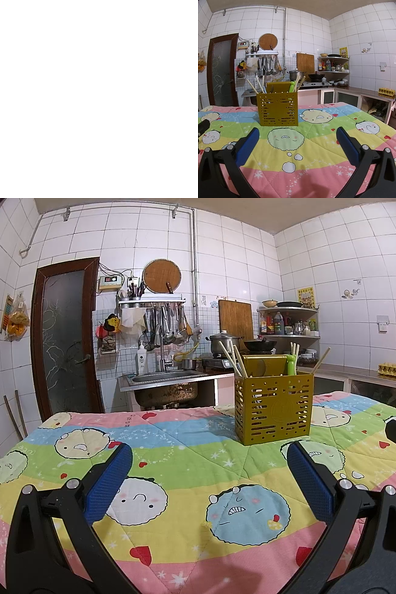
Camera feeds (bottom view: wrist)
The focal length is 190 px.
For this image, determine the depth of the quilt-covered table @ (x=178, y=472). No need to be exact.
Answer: about 27 cm
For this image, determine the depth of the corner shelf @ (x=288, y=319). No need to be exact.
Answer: about 188 cm
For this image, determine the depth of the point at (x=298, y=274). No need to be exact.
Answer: about 178 cm
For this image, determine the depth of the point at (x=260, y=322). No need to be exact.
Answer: about 198 cm
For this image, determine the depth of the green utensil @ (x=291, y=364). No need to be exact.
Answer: about 37 cm
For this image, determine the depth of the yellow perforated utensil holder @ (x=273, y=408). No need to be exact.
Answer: about 32 cm
